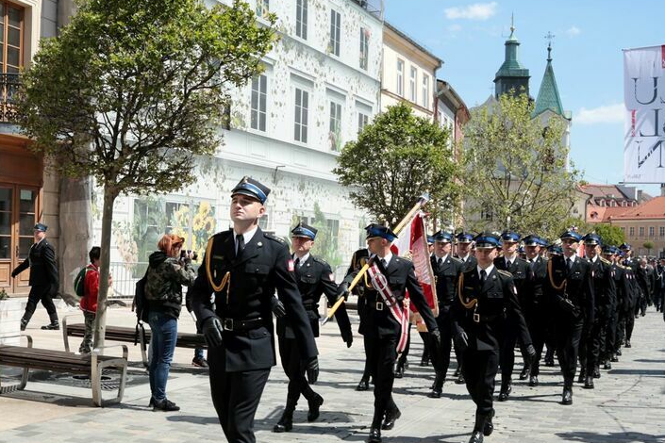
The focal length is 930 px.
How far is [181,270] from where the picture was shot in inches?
381

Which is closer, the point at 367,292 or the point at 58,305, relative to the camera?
the point at 367,292

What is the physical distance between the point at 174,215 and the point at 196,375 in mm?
13393

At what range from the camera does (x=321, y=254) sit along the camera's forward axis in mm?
33959

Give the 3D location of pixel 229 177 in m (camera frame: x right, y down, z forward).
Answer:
(-3.11, -1.32, 28.00)

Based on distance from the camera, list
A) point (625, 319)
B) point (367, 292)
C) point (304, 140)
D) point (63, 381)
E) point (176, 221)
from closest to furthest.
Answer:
point (367, 292) → point (63, 381) → point (625, 319) → point (176, 221) → point (304, 140)

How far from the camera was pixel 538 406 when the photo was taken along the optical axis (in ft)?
35.4

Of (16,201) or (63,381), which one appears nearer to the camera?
(63,381)

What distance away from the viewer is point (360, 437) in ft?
27.9

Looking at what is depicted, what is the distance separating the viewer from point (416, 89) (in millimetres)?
46732

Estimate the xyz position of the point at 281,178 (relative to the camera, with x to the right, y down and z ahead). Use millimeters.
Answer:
(-1724, -1439, 31303)

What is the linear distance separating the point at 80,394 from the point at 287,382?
2.87 metres

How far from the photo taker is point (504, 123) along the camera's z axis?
34.9 metres

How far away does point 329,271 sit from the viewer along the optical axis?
35.0 feet

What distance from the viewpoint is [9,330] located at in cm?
1304

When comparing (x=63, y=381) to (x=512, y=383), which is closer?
(x=63, y=381)

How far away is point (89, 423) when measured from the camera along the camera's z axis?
27.7 ft

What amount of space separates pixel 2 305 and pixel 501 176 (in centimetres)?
2524

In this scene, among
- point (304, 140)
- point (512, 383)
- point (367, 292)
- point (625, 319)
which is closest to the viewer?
point (367, 292)

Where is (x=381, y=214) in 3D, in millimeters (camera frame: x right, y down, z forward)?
(1378, -193, 26599)

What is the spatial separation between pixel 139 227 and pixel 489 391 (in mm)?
16350

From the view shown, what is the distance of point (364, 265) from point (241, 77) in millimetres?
4058

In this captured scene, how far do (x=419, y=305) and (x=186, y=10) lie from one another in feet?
16.3
